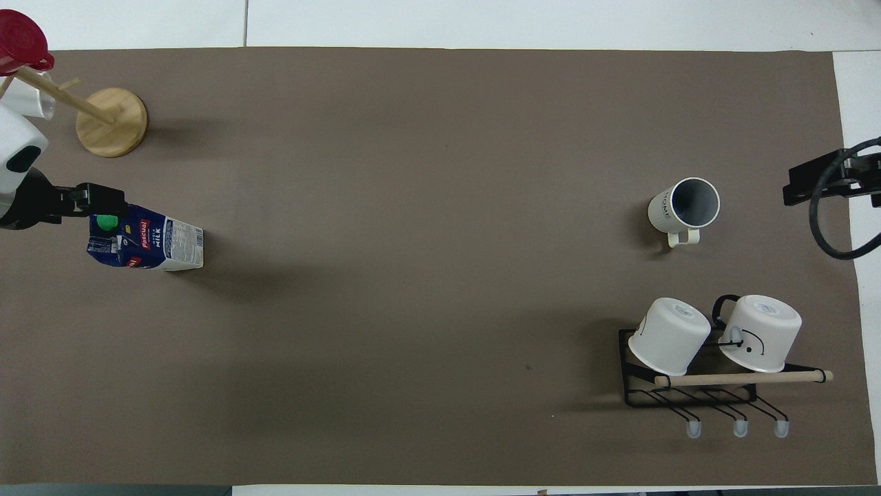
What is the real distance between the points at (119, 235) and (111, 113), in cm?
35.2
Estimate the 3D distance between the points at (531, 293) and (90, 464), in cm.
82.0
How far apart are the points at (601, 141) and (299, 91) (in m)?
0.575
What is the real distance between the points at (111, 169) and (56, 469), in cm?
53.4
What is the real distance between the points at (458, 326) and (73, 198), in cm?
57.9
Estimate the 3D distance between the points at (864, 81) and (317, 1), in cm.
104.8
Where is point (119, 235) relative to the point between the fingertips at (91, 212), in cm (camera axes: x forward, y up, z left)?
1.8, -3.1, -2.7
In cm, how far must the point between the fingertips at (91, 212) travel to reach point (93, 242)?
4.7
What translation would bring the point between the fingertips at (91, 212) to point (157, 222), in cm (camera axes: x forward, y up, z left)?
9.8, -0.9, -3.1
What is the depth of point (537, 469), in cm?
81.4
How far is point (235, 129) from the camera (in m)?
0.881
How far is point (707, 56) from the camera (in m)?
0.896
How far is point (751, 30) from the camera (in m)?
0.909
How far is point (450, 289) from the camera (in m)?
0.846
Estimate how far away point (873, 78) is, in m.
0.887
